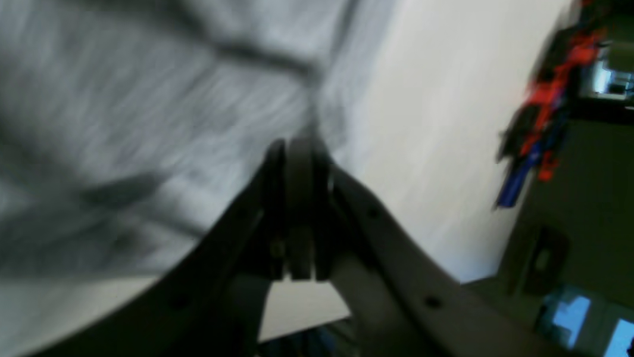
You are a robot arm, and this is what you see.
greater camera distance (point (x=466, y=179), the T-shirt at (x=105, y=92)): point (x=466, y=179)
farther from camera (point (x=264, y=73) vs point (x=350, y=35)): point (x=350, y=35)
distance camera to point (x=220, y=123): 127 mm
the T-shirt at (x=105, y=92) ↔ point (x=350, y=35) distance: 118 mm
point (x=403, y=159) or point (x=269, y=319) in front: point (x=269, y=319)
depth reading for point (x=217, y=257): 67 mm
